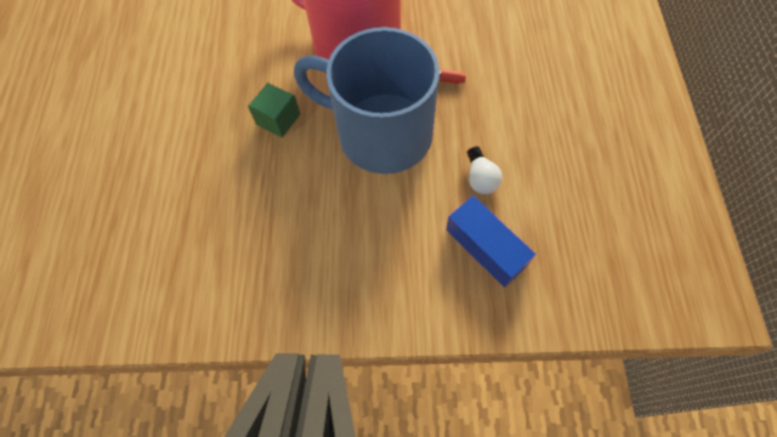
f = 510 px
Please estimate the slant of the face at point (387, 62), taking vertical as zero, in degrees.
0
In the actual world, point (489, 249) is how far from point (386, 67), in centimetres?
17.1
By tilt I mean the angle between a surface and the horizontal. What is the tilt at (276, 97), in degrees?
0
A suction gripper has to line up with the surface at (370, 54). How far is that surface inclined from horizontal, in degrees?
90
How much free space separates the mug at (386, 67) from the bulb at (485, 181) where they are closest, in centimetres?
3.1
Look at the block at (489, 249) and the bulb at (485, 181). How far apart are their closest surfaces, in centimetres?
1.2
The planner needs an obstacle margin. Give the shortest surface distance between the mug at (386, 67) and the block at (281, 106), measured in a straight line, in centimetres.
0.7
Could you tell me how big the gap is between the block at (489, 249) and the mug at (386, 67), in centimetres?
5.8
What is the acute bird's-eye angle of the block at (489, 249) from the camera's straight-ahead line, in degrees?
38
